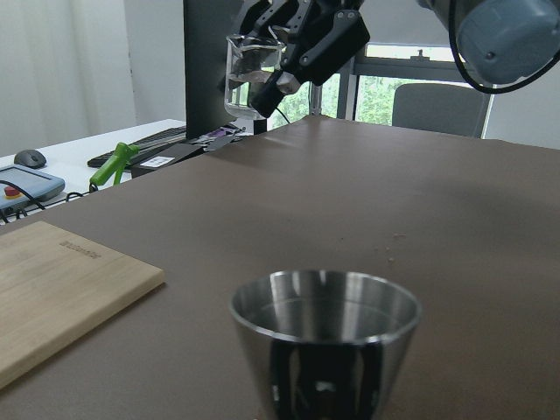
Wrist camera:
Prompt: Which has the larger distance to the camera, the spot at <77, 350> or the spot at <297, 233>? Tell me briefly.
Response: the spot at <297, 233>

Prompt: Out of the spot at <334, 158> and the spot at <199, 346>, which one is the farther away? Tell me briefly.
Response: The spot at <334, 158> is further.

Prompt: What's the spatial distance between the spot at <48, 192> and the spot at <334, 158>? No need to be exact. Tell me briefly.
Response: 0.66 metres

Prompt: I'd like the distance from the camera to the spot at <216, 374>. No need to be exact. Tell me briefly.
Response: I'd estimate 0.35 metres.

Prompt: Of the spot at <298, 358> and the spot at <48, 192>, is the latter farther from the camera?
Response: Yes

